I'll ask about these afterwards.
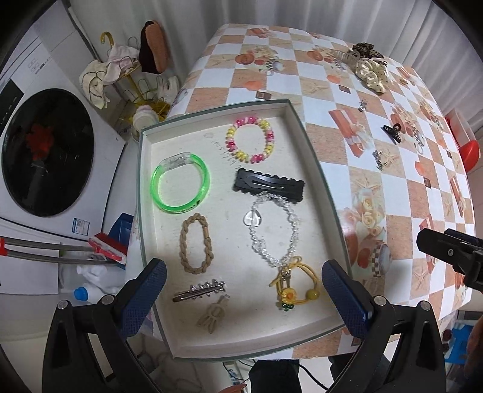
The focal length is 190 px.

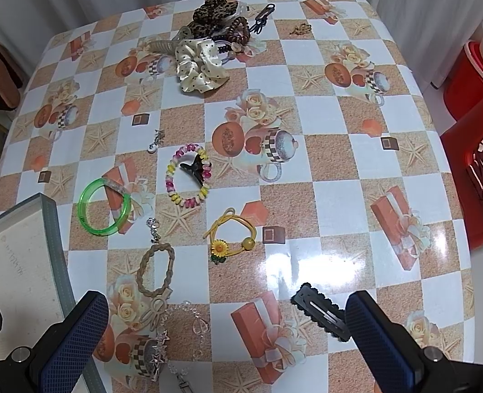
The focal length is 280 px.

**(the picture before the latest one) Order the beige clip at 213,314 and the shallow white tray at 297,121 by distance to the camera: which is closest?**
beige clip

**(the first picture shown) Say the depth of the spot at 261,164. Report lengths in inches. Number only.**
9.0

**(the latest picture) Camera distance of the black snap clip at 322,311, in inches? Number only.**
10.9

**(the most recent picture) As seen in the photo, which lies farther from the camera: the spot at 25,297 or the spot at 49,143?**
spot at 49,143

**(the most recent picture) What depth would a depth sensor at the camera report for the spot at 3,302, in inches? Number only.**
11.2

